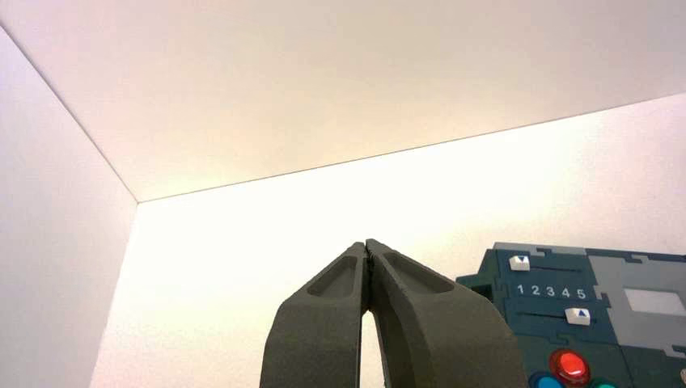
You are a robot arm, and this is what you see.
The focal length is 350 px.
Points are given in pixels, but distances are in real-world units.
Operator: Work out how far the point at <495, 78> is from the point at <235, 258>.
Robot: 20.4 inches
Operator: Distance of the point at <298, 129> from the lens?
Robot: 23.2 inches
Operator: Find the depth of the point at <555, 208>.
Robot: 21.5 inches
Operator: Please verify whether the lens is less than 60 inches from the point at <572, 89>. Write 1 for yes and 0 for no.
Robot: 1
